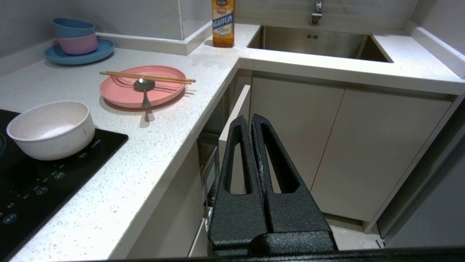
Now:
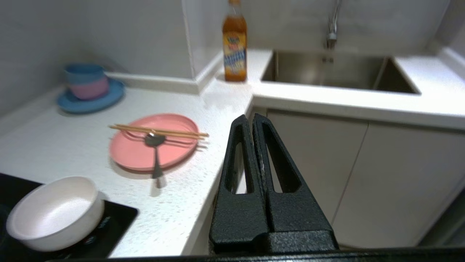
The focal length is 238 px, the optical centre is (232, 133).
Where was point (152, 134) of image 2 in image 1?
[140, 80]
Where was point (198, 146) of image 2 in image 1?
[185, 93]
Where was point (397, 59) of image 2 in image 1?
[375, 36]
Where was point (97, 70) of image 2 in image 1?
[87, 26]
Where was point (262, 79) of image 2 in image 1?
[249, 46]
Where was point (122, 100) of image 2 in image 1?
[112, 57]
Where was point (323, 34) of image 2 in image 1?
[308, 12]
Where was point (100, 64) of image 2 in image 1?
[90, 22]
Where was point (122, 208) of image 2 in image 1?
[112, 134]
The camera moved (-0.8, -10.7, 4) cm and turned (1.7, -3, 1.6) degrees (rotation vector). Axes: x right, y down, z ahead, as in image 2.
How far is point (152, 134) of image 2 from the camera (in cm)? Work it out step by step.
Match in image 1: (140, 80)
Lens distortion: small
With the camera's turn undone = (140, 80) rotated by (-1.7, 3, -1.6) degrees = (153, 91)
Parallax in y = 91 - 134 = -43 px
Pixels from centre = 91 - 133 = -42 px
Depth = (focal length * move down - pixels from centre * move ahead) / parallax = (238 * (-10.7) - (-42) * 4) / (-43) = (-2546.6 - (-168)) / (-43) = -2378.6 / (-43) = 55.3 cm
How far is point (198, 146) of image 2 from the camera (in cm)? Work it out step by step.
Match in image 1: (185, 93)
Lens distortion: small
With the camera's turn undone = (185, 93) rotated by (-1.7, 3, -1.6) degrees = (197, 102)
Parallax in y = 102 - 146 = -44 px
Pixels from centre = 102 - 133 = -31 px
Depth = (focal length * move down - pixels from centre * move ahead) / parallax = (238 * (-10.7) - (-31) * 4) / (-44) = (-2546.6 - (-124)) / (-44) = -2422.6 / (-44) = 55.1 cm
